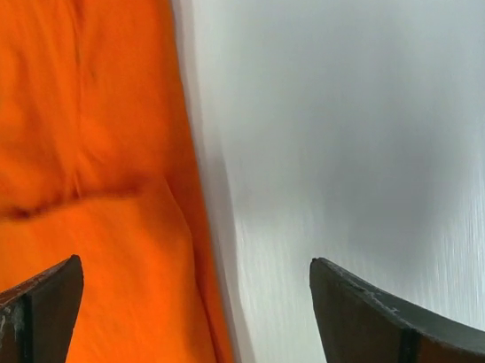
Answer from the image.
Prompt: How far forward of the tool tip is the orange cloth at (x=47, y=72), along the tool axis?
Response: about 0.118 metres

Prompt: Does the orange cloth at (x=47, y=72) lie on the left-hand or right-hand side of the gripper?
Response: left

